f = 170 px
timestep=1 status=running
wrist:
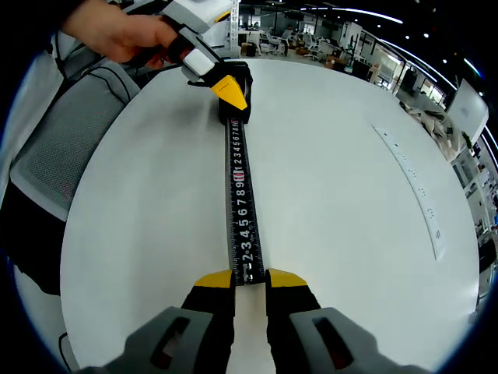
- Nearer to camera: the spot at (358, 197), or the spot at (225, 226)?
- the spot at (225, 226)
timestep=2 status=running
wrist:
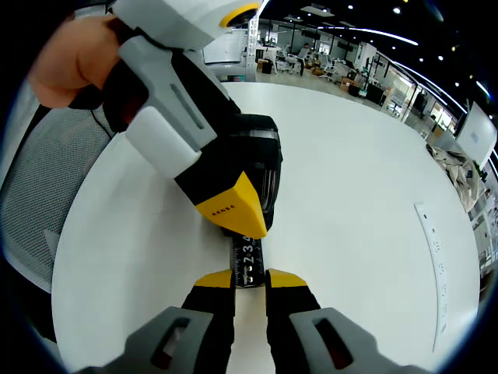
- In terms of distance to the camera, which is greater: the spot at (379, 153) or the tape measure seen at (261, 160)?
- the spot at (379, 153)
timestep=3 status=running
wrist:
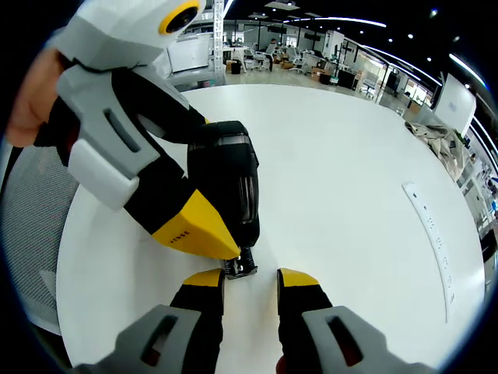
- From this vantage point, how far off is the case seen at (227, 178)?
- approx. 9.5 centimeters
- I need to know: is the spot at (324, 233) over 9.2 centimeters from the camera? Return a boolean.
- true
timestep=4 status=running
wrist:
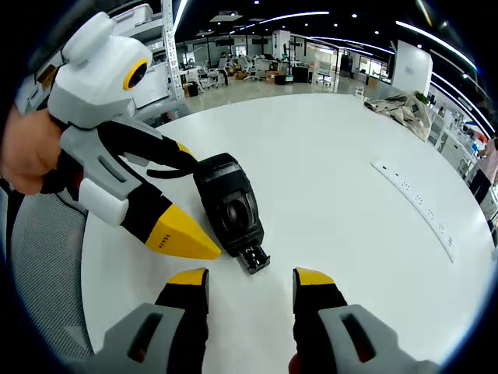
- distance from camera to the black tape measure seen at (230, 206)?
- approx. 13.4 centimeters
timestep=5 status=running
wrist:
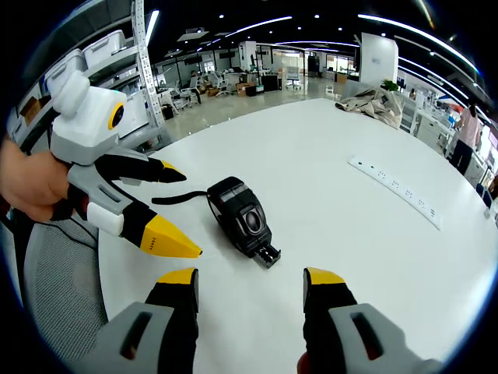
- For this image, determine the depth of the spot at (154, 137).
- approx. 81.9 centimeters
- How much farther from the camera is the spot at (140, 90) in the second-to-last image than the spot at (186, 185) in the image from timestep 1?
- 54.8 centimeters
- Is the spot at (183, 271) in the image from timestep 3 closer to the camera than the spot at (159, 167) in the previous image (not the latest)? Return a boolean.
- true
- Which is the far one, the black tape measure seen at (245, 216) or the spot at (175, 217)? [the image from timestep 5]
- the spot at (175, 217)
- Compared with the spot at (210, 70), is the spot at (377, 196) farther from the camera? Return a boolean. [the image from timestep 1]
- true
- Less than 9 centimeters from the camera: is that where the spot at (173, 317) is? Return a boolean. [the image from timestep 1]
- true
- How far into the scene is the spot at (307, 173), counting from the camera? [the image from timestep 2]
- approx. 20.2 centimeters
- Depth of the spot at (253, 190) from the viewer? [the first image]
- approx. 17.2 centimeters
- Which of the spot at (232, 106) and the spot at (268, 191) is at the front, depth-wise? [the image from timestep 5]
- the spot at (268, 191)
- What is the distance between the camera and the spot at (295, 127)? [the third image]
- approx. 27.4 centimeters
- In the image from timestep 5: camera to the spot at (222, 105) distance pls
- approx. 357.9 centimeters
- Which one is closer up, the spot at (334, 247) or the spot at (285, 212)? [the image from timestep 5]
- the spot at (334, 247)
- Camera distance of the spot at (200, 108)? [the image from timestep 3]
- approx. 31.2 centimeters
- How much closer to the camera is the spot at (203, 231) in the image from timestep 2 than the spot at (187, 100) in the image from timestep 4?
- 309.5 centimeters
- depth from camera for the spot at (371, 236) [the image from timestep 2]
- approx. 15.2 centimeters
